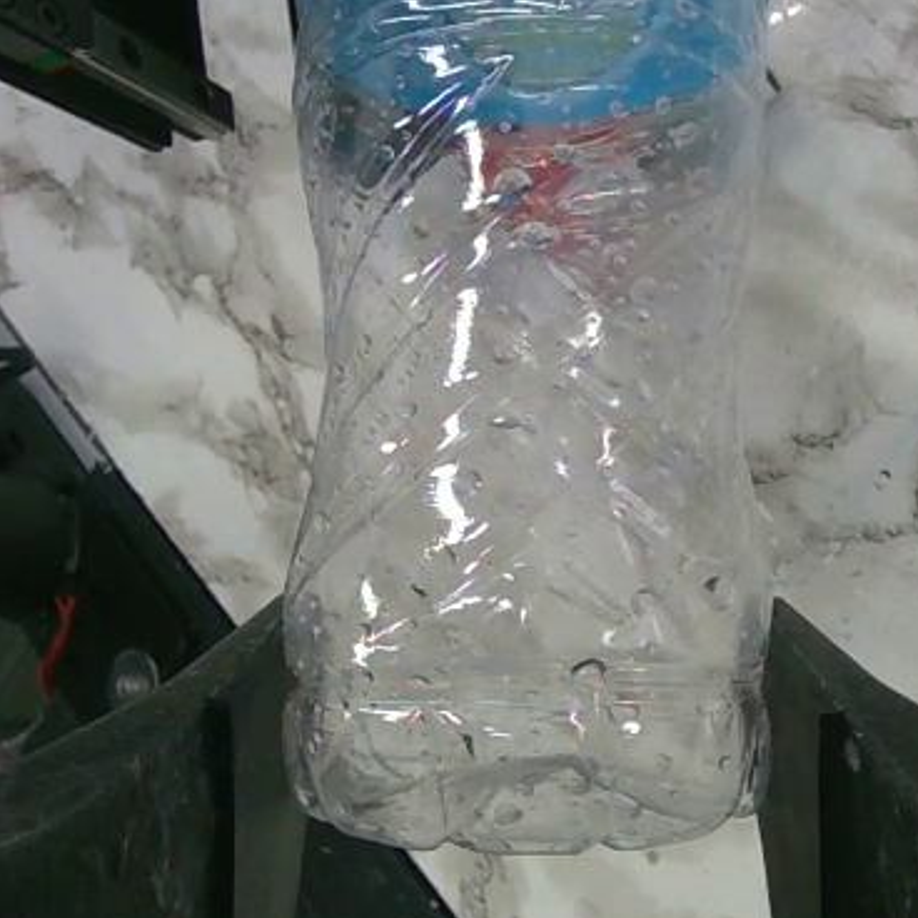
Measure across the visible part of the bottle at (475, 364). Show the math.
True span ~ 4.5 cm
Edge pixels: (328, 364), (732, 364)
Apparent span = 732 - 328 = 404 px
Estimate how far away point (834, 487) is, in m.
0.331
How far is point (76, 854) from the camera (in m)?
0.071
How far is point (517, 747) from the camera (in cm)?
10.6
